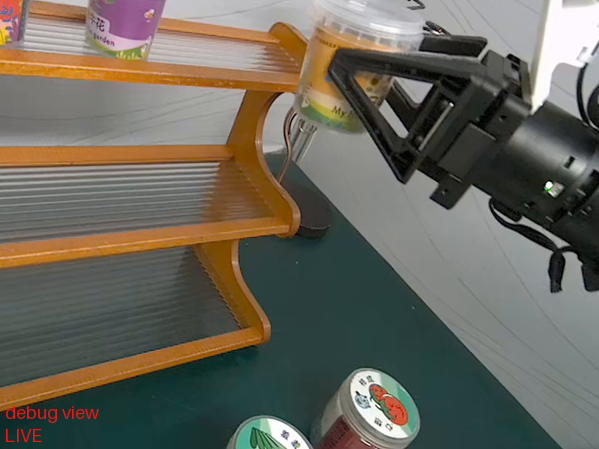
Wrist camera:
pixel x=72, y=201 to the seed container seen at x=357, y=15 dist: 29.9 cm
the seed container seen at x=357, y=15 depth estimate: 32.0 cm
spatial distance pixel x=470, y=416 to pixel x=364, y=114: 53.4 cm
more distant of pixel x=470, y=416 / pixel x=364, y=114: Pixel x=470, y=416
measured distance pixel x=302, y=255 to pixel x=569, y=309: 36.4 cm
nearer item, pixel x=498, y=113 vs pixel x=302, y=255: Pixel x=498, y=113
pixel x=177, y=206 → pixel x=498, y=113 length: 33.2 cm
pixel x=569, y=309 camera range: 79.0 cm
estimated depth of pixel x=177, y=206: 53.2 cm
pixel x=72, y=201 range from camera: 46.6 cm
